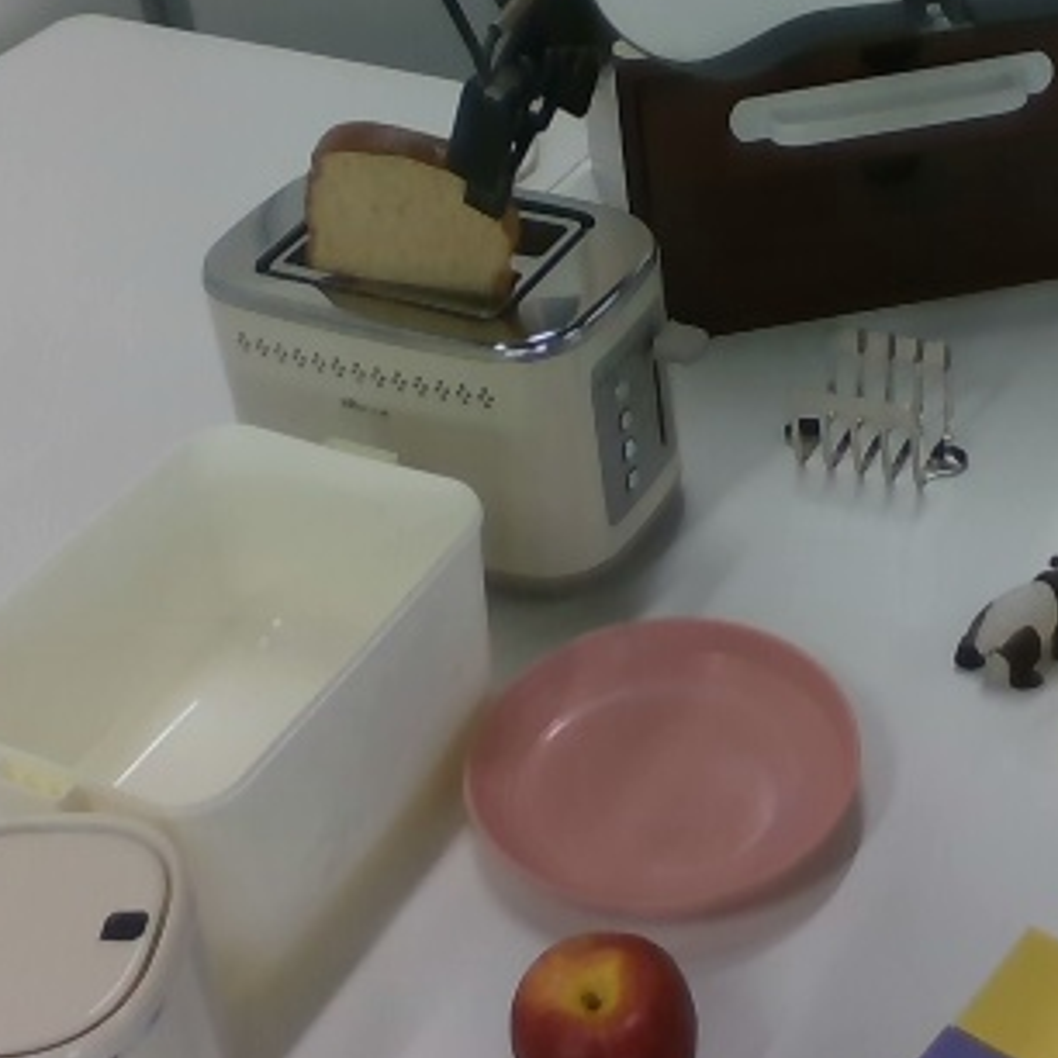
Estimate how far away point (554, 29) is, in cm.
94.8
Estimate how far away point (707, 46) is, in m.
0.77
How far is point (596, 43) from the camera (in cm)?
95.7
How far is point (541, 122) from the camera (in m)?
0.99
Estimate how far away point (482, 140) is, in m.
0.97
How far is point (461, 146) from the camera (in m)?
0.98
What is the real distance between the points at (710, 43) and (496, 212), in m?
0.29
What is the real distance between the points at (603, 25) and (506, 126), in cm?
6.3
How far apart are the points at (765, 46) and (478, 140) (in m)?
0.23
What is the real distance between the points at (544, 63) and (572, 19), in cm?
3.3
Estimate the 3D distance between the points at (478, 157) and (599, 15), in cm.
9.6
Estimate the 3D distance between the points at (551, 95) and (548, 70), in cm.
1.9
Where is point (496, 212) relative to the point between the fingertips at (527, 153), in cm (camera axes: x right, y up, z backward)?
-1.3, -3.1, 3.2
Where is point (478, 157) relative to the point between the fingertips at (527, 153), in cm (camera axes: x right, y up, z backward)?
-1.7, -0.6, 8.1
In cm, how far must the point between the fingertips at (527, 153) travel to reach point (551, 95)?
8.5
